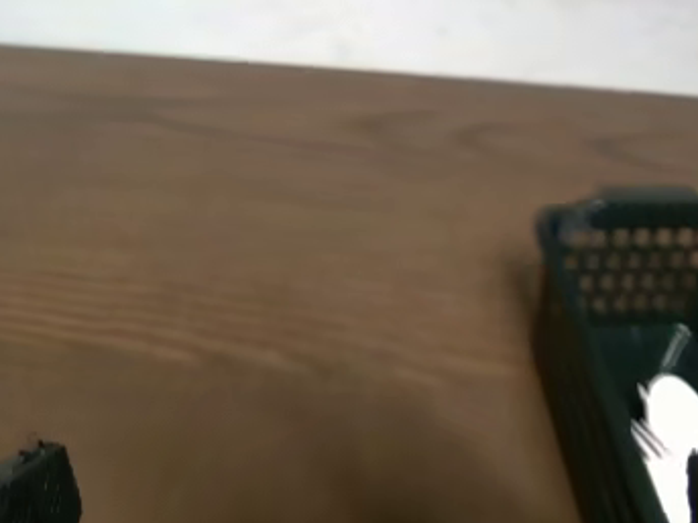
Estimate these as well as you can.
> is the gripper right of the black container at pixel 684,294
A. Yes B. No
B
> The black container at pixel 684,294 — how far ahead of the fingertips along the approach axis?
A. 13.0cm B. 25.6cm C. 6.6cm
B
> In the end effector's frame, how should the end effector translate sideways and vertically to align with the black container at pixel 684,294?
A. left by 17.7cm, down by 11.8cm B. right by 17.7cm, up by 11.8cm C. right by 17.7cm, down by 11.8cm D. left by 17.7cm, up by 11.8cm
C
